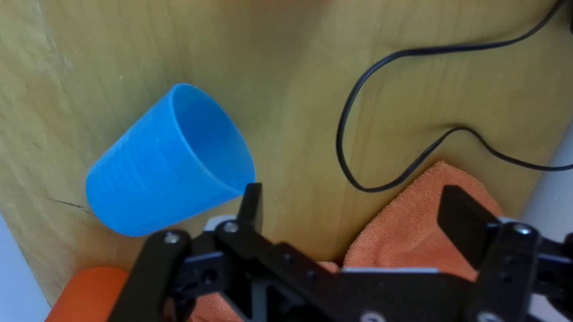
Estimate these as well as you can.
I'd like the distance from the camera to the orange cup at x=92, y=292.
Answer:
Somewhere near 257 mm.
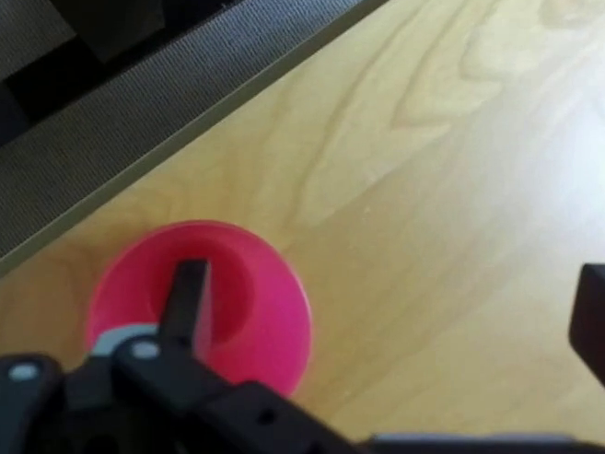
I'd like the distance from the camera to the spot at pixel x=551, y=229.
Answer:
Somewhere near 336 mm.
